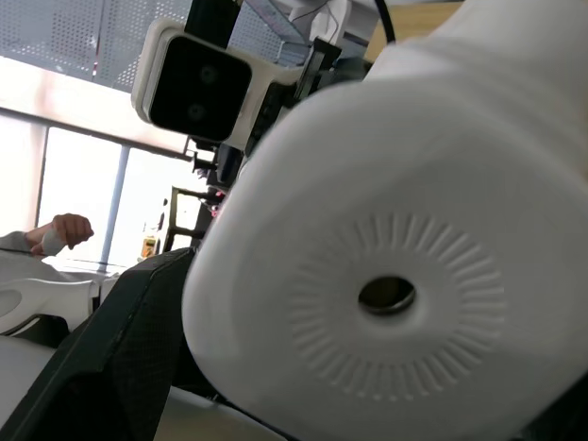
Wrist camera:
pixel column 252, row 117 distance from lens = 0.17 m.
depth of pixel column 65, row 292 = 0.33 m.
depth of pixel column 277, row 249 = 0.05 m.
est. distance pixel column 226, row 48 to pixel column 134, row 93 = 0.05 m.
